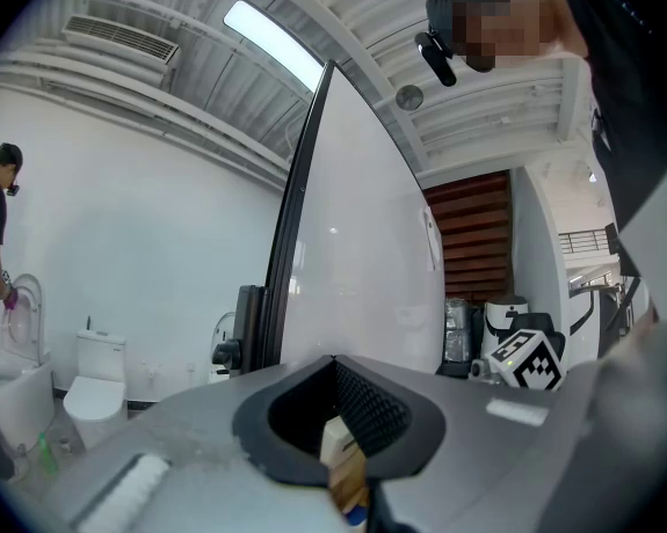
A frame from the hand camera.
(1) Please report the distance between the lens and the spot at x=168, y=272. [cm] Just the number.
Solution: 112.2
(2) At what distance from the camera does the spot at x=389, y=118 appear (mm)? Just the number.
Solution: 1293
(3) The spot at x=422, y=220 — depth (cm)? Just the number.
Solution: 68.0
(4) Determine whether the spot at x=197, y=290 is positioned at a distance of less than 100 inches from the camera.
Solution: Yes
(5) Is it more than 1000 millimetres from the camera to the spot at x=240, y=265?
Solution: Yes
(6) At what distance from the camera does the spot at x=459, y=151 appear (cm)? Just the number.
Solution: 144.5
